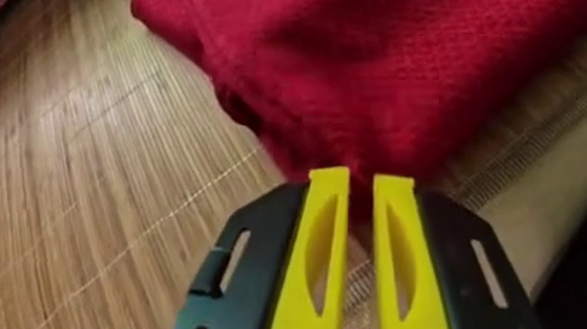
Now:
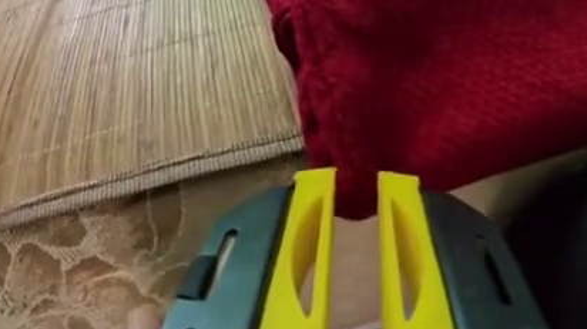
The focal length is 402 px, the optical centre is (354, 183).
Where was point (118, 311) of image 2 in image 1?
out of view
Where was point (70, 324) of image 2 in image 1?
out of view
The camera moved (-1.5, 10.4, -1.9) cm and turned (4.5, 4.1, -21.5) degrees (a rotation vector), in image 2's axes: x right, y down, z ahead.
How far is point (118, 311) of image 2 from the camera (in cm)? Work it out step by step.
Match in image 1: out of view, so can't triangulate
Depth by eye ≈ 24.8 cm
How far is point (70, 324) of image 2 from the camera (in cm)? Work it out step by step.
Match in image 1: out of view, so can't triangulate
Depth by eye ≈ 24.0 cm
